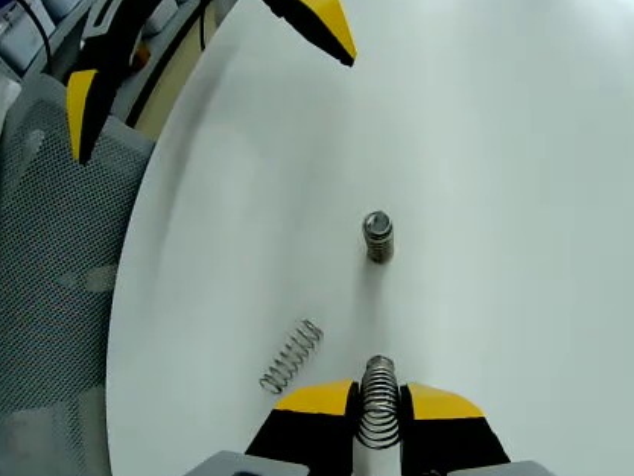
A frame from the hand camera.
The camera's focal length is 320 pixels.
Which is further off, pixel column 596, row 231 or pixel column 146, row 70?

Pixel column 146, row 70 is further.

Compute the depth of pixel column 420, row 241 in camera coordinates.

Depth: 20.3 centimeters.

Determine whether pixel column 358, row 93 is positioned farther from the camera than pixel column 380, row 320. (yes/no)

yes

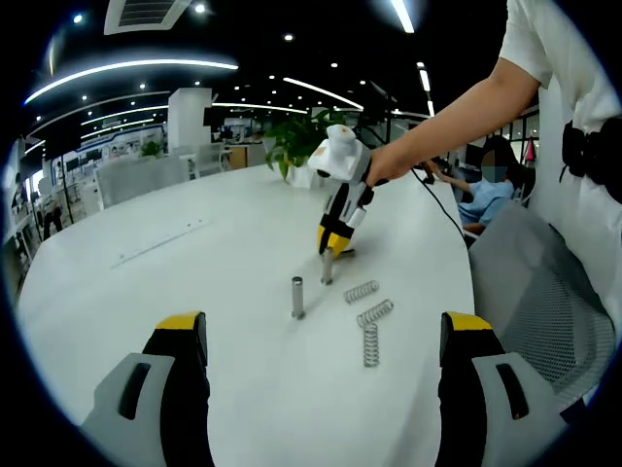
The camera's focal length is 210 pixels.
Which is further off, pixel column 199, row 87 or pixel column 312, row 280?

Pixel column 199, row 87 is further.

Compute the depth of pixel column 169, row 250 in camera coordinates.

Depth: 33.9 centimeters.

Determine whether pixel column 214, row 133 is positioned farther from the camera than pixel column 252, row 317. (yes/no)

yes

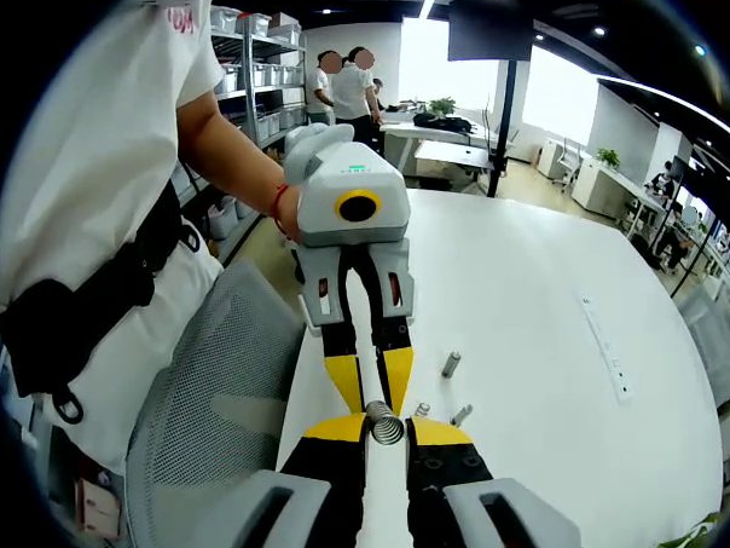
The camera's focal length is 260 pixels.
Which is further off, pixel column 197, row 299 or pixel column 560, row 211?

Pixel column 560, row 211 is further.

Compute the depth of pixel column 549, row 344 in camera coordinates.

Depth: 36.1 centimeters.

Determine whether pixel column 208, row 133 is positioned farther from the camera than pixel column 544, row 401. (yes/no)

no

